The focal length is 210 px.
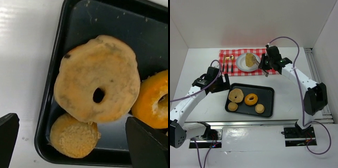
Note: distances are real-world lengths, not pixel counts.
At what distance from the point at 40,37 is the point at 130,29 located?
12.3 cm

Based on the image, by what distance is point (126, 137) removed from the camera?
0.336 m

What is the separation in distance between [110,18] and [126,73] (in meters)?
0.080

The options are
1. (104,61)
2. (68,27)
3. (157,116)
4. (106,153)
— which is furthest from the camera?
(106,153)

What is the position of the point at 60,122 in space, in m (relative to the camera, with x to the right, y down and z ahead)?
(-0.031, 0.050, 0.268)

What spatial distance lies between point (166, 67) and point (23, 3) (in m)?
0.223

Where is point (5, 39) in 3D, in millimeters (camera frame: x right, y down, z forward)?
(-94, -53, 247)

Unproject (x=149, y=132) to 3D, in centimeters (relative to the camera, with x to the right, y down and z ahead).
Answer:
(3.4, 2.5, 10.8)

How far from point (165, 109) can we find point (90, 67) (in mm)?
141

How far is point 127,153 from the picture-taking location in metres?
0.342

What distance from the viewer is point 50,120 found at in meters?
0.290

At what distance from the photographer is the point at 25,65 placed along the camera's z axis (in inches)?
10.29

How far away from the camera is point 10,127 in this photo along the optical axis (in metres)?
0.131

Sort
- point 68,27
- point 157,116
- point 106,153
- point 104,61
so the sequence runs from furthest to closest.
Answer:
point 106,153
point 157,116
point 68,27
point 104,61

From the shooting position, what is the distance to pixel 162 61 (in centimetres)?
31.8

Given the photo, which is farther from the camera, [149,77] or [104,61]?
[149,77]

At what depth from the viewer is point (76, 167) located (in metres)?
0.324

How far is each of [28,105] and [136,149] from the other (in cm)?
18.9

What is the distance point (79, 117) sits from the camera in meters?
0.260

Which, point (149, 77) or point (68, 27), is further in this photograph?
point (149, 77)

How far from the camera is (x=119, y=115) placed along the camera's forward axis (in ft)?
0.890

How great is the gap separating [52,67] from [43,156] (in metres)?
0.122

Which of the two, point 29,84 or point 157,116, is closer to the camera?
point 29,84
